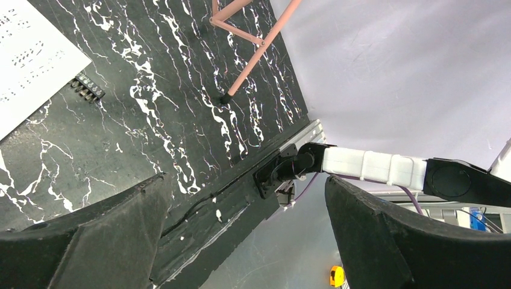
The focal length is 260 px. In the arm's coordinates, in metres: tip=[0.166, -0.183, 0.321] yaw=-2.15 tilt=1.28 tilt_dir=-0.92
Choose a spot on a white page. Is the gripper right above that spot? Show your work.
White page: pixel (43, 61)
Spot straight below the gripper: (78, 196)
Gap right in the image: about -0.069 m
Gap up in the image: about 0.159 m
Image right, in the arm's axes = (cos(yaw), sin(yaw)) = (cos(-2.15), sin(-2.15)) = (-0.547, -0.837)
Image up, in the arm's axes = (-sin(yaw), cos(yaw)) = (0.837, -0.547)
Move = gap right * image right + gap up * image up = -0.069 * (-0.547, -0.837) + 0.159 * (0.837, -0.547) = (0.171, -0.029) m
Target = tip + move = (0.166, -0.183) + (0.171, -0.029) = (0.337, -0.212) m
Distance to move = sqrt(0.171^2 + (-0.029)^2) = 0.173 m
Lined up (within 0.02 m)? 0.173 >= 0.02, so no
